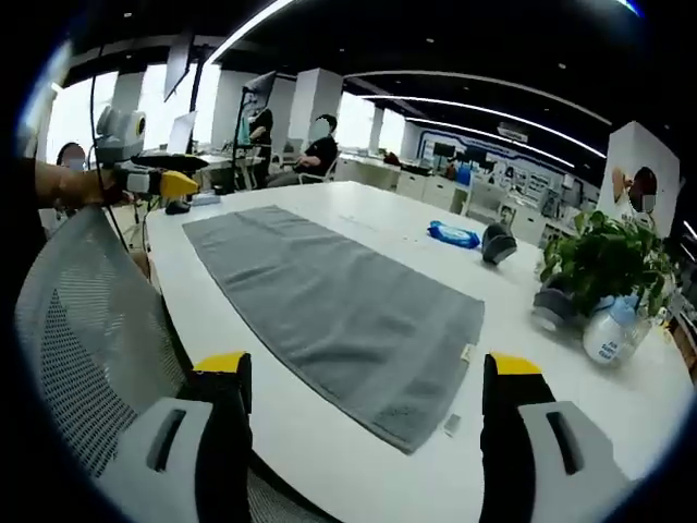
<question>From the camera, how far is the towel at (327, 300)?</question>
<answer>0.358 m</answer>
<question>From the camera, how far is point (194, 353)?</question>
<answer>0.212 m</answer>
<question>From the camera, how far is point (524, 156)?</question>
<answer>5.037 m</answer>
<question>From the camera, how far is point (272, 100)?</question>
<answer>3.793 m</answer>
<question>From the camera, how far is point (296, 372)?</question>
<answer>0.232 m</answer>
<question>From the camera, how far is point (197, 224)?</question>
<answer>0.522 m</answer>
